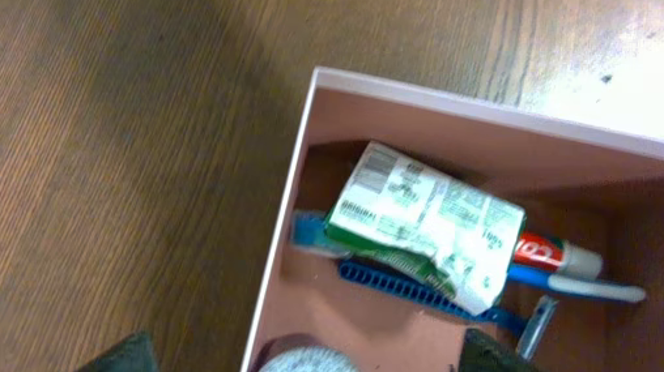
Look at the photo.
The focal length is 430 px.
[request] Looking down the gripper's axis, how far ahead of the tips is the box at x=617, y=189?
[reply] 13.5 cm
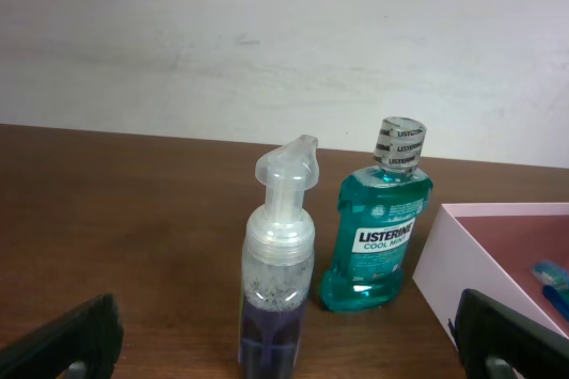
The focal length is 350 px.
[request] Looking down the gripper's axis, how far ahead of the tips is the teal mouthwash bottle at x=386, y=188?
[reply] 15.0 cm
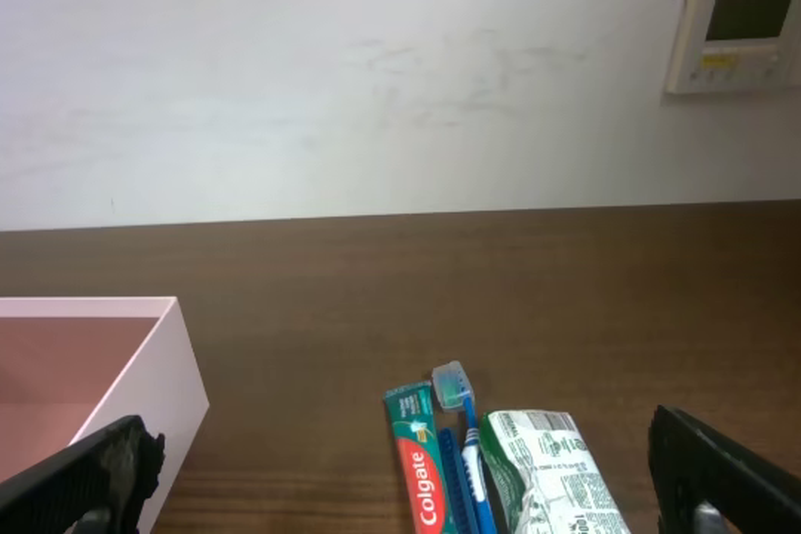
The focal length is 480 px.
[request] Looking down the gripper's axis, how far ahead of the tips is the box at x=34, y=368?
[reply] 19.7 cm
